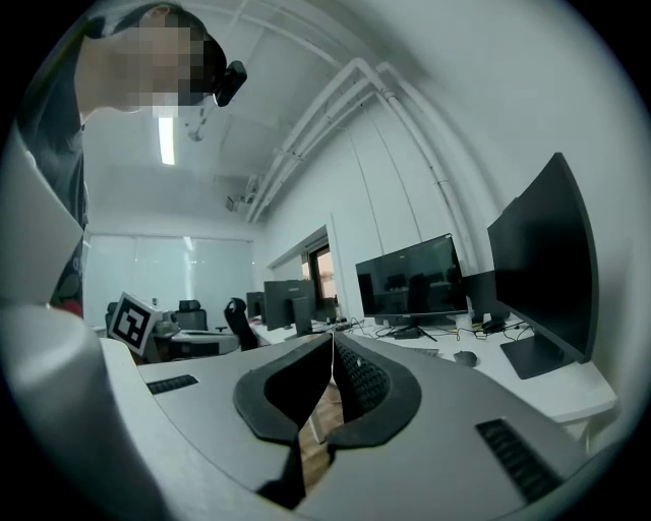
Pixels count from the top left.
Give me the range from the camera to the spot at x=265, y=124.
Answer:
1.89 meters.
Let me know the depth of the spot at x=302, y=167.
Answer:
2.25 meters.
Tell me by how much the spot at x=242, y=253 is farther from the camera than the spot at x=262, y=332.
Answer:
1.78 meters.
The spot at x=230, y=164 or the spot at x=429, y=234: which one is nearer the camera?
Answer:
The spot at x=429, y=234.
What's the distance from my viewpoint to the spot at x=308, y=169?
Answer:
2.10 meters.
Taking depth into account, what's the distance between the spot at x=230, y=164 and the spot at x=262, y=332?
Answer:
3.24 meters.
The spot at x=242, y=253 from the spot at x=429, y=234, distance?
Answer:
3.46 meters.
